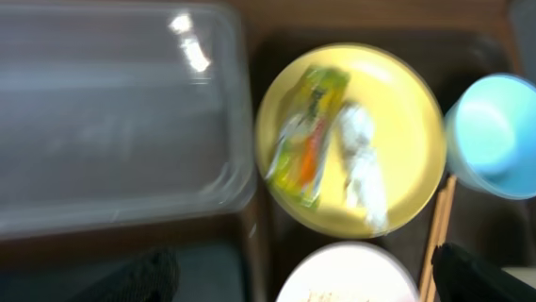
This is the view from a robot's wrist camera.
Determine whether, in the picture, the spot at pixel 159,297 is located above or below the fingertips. Below
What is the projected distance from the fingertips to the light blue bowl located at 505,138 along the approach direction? 23.5 cm
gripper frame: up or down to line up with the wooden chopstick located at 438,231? Down
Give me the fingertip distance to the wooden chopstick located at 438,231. 25.1 cm
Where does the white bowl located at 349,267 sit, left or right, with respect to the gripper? Right
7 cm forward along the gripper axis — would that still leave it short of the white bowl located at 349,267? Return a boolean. True
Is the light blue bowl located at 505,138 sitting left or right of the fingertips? Right
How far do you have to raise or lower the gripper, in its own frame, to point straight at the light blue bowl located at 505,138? Down by 6.1 cm
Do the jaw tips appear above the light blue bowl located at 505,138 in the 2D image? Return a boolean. False
